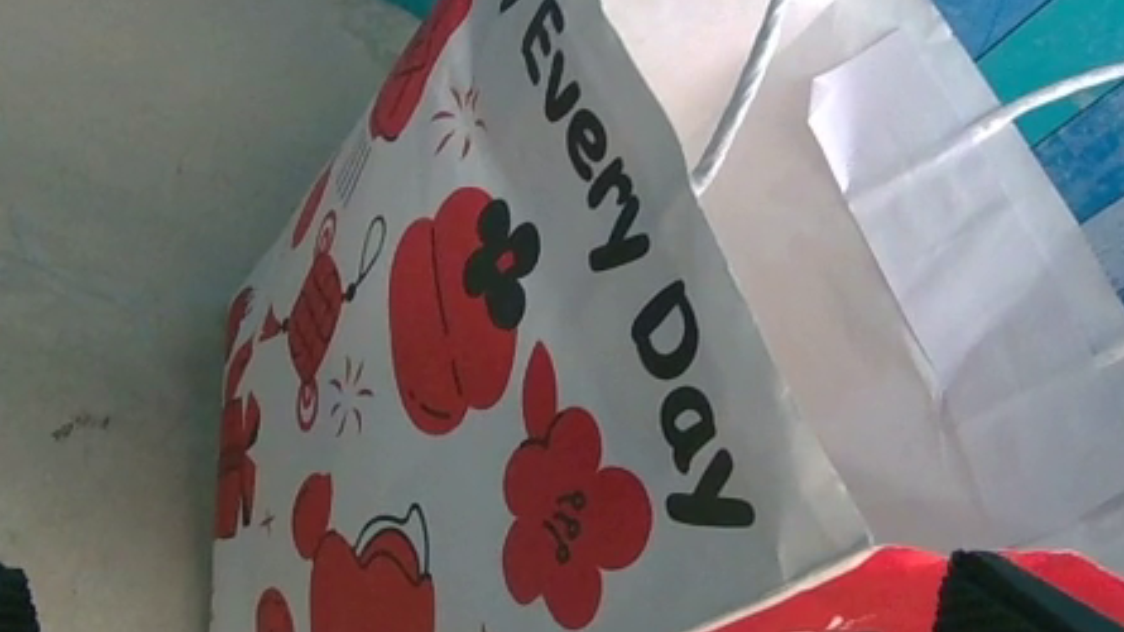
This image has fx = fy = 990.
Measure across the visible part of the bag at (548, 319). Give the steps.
Physical size ≈ 26.2 cm
Edges: (223, 425), (1033, 162)
Size in the image = √((1033 − 223)² + (425 − 162)²) = 852 px
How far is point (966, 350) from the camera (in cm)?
27.1
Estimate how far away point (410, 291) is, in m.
0.242
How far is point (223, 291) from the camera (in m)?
0.424
